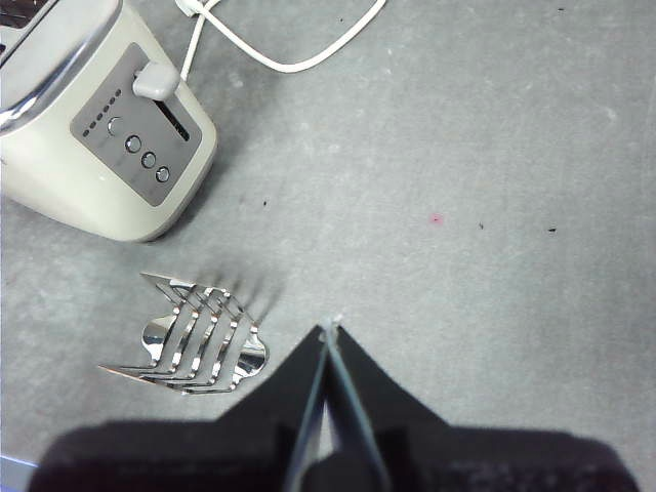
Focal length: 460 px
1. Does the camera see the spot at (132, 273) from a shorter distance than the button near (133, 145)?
no
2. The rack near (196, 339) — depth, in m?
It's about 0.390 m away.
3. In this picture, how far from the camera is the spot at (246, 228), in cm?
The depth is 42.8 cm.
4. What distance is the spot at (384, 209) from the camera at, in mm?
406 mm.
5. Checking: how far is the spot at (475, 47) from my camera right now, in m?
I'd estimate 0.462 m.
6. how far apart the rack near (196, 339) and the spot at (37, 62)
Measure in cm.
Close to 23.0 cm.
